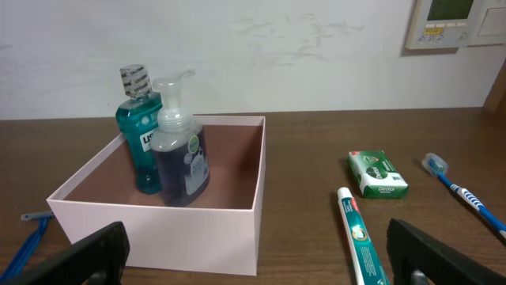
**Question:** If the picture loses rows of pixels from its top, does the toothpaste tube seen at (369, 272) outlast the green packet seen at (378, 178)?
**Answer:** yes

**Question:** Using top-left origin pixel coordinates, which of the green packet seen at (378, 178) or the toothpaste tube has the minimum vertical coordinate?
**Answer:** the green packet

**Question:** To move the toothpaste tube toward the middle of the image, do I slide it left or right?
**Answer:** left

